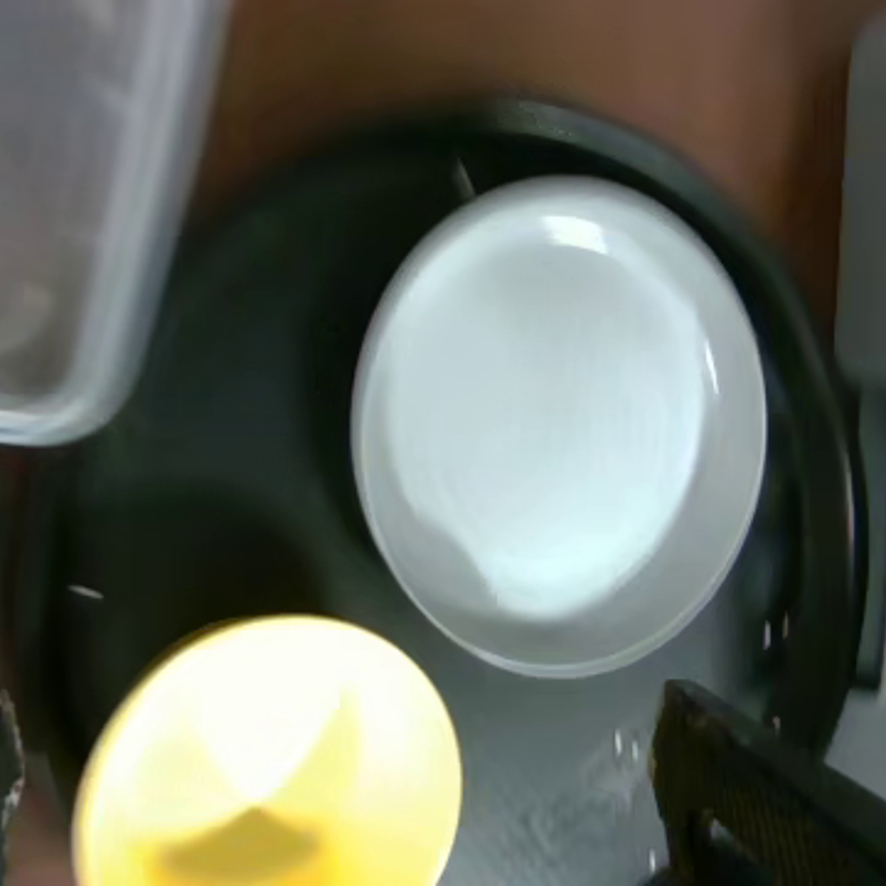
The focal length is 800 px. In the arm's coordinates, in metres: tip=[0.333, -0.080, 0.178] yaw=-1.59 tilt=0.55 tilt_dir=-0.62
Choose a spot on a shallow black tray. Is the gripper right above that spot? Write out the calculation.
Shallow black tray: at (210, 530)
Spot straight below the gripper: (153, 536)
Gap right in the picture ≈ 0.020 m
Gap up in the picture ≈ 0.001 m
Picture right, in the arm's axes = (cos(yaw), sin(yaw)) = (cos(-1.59), sin(-1.59)) = (-0.019, -1.000)
Picture up, in the arm's axes = (-sin(yaw), cos(yaw)) = (1.000, -0.019)
Move = gap right × picture right + gap up × picture up = 0.020 × (-0.019, -1.000) + 0.001 × (1.000, -0.019) = (0.001, -0.020) m
New position = tip + move = (0.333, -0.080) + (0.001, -0.020) = (0.334, -0.100) m
Distance to move = √(0.001² + (-0.020)²) = 0.02002 m
Lined up (within 0.02 m)? 0.02002 ≥ 0.02, so no
